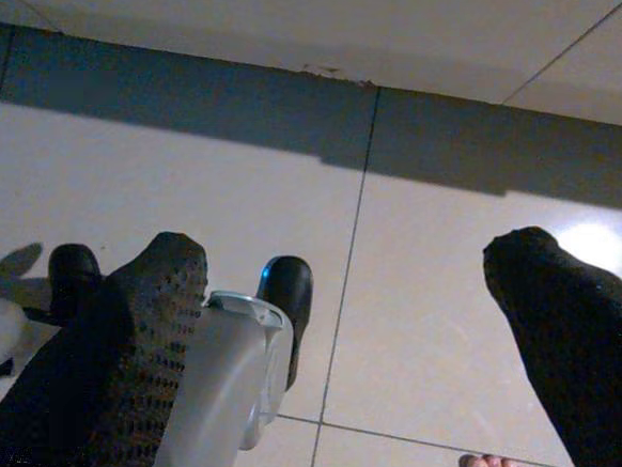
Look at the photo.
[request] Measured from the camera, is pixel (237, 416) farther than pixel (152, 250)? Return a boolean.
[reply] true
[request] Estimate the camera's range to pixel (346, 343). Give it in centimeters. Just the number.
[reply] 61.2
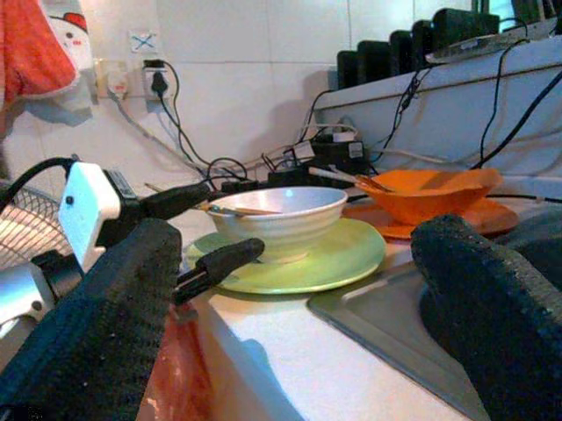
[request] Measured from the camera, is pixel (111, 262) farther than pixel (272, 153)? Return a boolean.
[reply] false
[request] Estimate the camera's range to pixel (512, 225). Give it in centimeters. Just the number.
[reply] 40.0
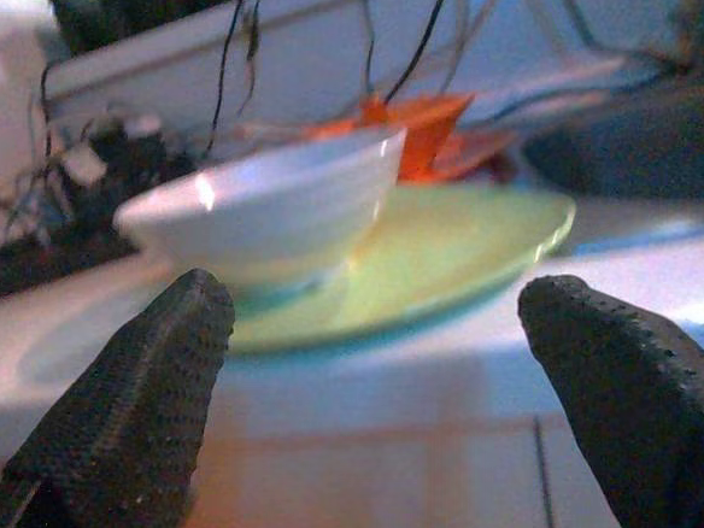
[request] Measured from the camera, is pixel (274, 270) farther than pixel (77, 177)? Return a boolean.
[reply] false
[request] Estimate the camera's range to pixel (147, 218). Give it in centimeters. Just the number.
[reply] 21.2
